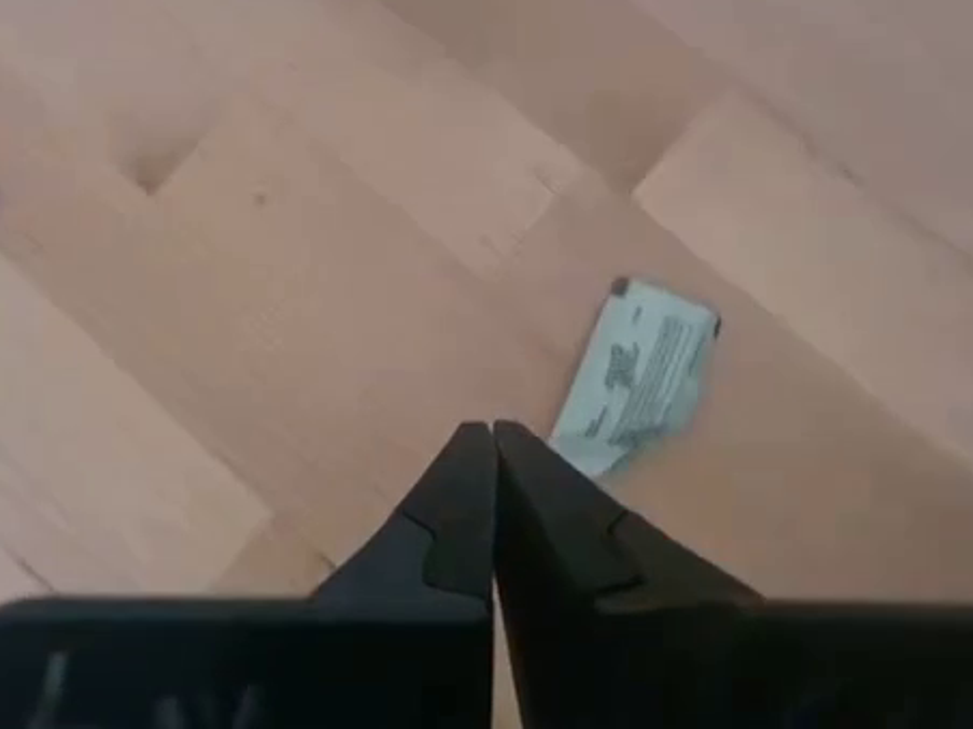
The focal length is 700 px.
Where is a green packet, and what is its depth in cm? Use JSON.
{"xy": [633, 388], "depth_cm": 20.6}
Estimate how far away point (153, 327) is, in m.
0.230
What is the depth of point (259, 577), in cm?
22.0
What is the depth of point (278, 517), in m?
0.220
